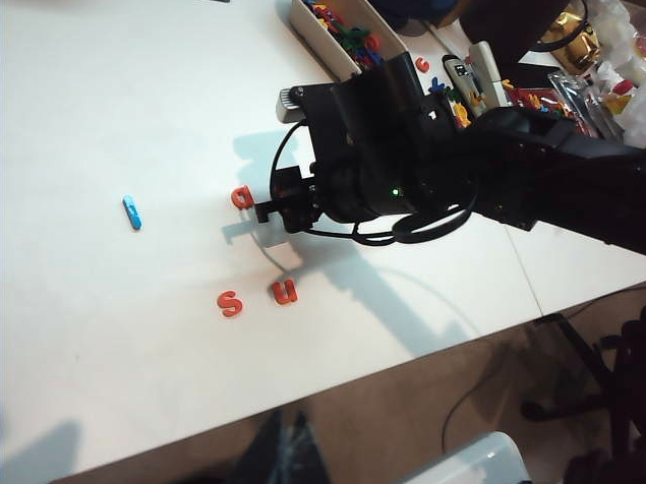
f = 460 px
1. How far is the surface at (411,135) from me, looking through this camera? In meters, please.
It's 0.310 m away.
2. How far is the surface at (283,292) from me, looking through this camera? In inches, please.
18.4 in or so.
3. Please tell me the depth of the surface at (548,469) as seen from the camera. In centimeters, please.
The camera is 155.1 cm from the surface at (548,469).
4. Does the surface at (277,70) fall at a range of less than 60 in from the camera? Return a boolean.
True
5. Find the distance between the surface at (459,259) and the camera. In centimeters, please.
Approximately 60.6 cm.
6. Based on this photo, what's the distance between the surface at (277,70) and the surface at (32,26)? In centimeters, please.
Straight line: 25.7 cm.
